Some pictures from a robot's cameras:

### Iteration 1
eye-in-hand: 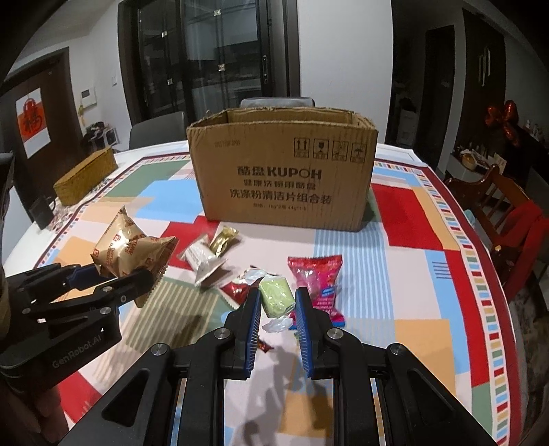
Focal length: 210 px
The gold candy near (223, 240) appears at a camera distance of 28.0 centimeters.
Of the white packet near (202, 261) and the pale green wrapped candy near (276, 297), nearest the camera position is the pale green wrapped candy.

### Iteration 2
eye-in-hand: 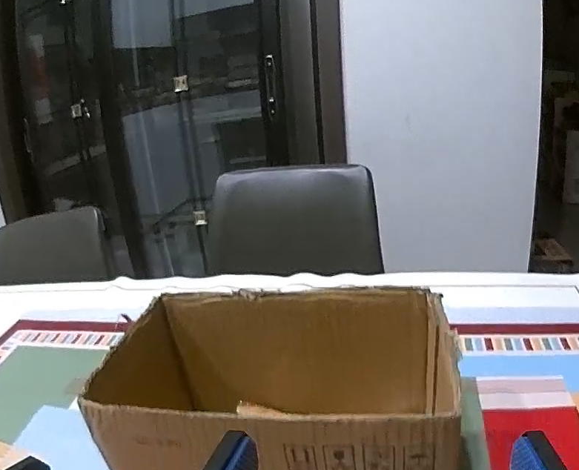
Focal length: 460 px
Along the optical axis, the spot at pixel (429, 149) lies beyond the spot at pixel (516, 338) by 84.6 centimeters.
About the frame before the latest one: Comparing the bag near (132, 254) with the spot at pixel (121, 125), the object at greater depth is the spot at pixel (121, 125).
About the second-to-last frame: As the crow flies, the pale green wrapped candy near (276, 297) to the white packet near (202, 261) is 14.6 centimeters.

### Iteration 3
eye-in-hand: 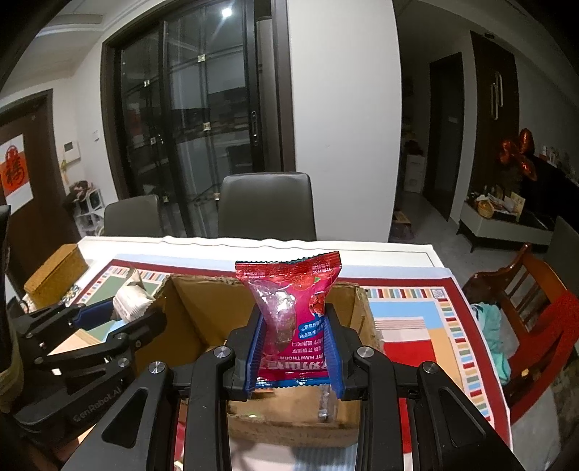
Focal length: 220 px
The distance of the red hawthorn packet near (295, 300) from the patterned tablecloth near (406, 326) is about 32.1 centimeters.
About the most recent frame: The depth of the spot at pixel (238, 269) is 11.7 centimeters.
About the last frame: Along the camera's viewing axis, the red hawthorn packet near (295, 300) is 10.7 centimeters out.

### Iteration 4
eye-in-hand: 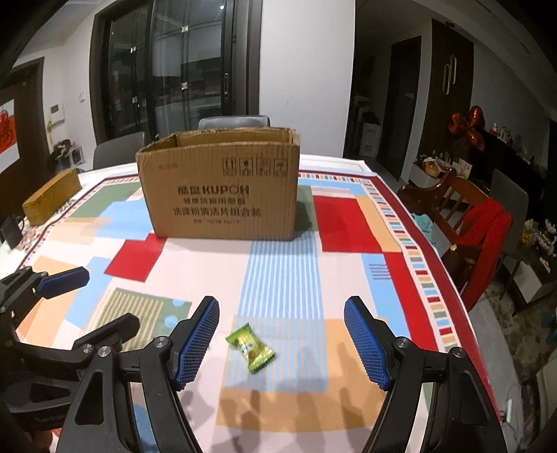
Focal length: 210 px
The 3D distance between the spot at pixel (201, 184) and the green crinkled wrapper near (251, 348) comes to 21.0 centimeters.
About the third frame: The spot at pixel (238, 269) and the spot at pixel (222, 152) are 144.3 centimeters apart.
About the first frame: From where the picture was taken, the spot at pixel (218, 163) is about 25.0 centimeters away.
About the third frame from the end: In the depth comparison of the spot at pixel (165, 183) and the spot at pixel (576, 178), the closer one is the spot at pixel (165, 183).
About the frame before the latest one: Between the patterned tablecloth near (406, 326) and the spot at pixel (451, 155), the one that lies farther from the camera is the spot at pixel (451, 155).
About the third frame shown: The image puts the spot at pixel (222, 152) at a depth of 133.0 centimeters.
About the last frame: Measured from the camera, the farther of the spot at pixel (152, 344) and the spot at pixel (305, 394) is the spot at pixel (305, 394).
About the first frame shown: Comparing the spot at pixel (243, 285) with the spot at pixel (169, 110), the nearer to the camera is the spot at pixel (243, 285).
